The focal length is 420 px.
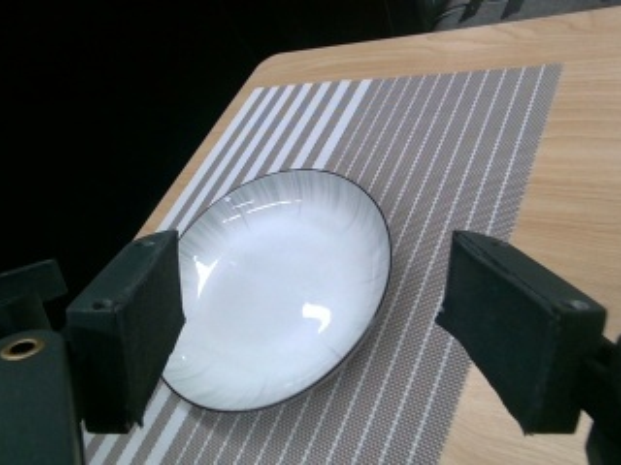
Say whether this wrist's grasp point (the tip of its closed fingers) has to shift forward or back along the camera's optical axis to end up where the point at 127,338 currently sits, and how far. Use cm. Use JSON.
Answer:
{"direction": "back", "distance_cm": 4.6}

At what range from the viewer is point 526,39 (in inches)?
13.67

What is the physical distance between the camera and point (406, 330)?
0.247 m

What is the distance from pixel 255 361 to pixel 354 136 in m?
0.203

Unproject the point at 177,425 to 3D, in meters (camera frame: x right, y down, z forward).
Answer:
(-0.087, 0.126, 0.269)

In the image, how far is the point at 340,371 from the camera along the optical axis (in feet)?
0.813

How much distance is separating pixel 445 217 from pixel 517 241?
4.5cm

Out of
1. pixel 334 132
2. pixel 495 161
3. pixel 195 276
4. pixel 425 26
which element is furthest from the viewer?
pixel 425 26

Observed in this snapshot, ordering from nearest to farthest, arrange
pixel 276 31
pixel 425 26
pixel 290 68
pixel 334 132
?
pixel 334 132 → pixel 290 68 → pixel 276 31 → pixel 425 26

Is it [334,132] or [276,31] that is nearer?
[334,132]

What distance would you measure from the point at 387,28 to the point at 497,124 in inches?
45.13

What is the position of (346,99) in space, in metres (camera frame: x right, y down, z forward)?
(0.033, -0.124, 0.398)

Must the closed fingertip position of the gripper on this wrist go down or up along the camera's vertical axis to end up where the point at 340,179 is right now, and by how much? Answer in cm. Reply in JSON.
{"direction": "up", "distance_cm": 4.3}

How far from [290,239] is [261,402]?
0.417 ft

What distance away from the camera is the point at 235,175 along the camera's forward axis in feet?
1.313

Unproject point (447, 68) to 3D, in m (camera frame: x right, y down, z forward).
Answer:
(0.115, -0.139, 0.366)

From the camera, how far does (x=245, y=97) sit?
1.577 feet

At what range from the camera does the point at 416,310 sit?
25.1 centimetres

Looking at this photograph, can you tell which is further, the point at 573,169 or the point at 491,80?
the point at 491,80

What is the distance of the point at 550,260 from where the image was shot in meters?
0.238

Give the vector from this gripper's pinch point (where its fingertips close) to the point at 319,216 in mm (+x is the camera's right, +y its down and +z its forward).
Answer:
(6, -19, 198)

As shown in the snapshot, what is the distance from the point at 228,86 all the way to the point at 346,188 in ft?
3.268

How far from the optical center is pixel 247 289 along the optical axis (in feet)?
1.026

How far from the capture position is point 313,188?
0.316 metres

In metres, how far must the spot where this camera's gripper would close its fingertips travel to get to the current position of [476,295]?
0.042

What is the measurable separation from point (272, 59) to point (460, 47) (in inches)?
8.97

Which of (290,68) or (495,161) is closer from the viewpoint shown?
(495,161)
